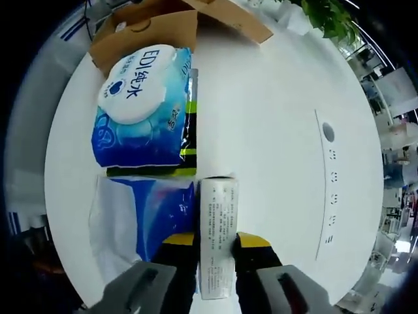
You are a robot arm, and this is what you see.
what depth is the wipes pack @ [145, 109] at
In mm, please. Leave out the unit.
88

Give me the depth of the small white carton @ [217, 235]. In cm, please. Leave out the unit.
9

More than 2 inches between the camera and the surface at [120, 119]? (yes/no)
Yes

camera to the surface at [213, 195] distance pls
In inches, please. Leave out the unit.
4

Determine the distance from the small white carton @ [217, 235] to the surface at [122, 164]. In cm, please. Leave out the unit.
11

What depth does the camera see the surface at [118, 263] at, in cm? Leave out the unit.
13

